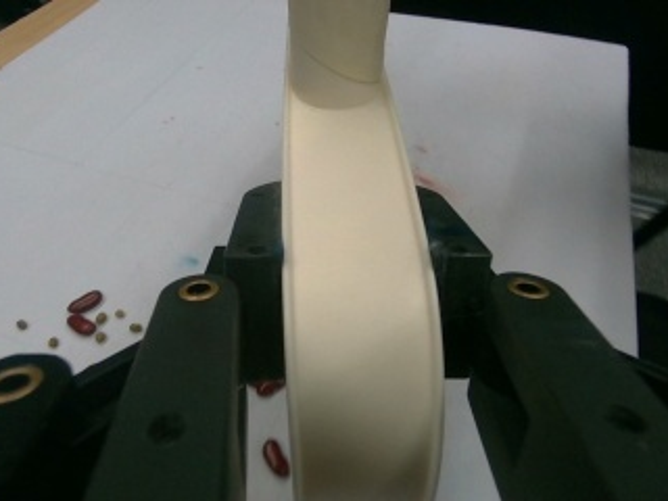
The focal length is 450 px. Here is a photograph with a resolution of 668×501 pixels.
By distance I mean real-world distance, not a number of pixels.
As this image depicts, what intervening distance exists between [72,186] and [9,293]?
82mm

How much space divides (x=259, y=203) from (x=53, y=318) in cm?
17.8

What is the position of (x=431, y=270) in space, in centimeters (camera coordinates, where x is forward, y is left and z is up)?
(8.5, -1.8, -0.4)

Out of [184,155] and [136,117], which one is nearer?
[184,155]

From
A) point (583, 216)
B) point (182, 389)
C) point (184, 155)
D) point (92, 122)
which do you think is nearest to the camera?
point (182, 389)

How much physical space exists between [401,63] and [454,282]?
34.4 cm

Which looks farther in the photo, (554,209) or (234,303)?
(554,209)

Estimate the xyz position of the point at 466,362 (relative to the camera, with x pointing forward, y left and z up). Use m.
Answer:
(0.091, -0.026, -0.022)

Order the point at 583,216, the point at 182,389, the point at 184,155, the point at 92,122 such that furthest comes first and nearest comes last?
the point at 92,122
the point at 184,155
the point at 583,216
the point at 182,389

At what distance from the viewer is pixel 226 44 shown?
40.3cm

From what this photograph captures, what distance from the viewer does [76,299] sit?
22.7cm

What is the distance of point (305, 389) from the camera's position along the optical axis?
7.7 centimetres

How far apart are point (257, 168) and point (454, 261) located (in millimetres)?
231

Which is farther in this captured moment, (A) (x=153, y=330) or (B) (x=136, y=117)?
(B) (x=136, y=117)

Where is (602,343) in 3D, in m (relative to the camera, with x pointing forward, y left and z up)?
(0.068, -0.039, -0.014)

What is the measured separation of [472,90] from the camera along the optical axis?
1.179 ft

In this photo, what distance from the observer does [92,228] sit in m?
0.26

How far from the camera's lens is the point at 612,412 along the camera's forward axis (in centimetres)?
5.6

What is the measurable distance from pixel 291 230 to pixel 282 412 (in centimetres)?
13.1

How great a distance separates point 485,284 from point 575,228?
21.4 centimetres

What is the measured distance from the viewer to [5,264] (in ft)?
0.80

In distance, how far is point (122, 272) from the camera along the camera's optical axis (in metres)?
0.24

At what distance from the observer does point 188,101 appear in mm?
345
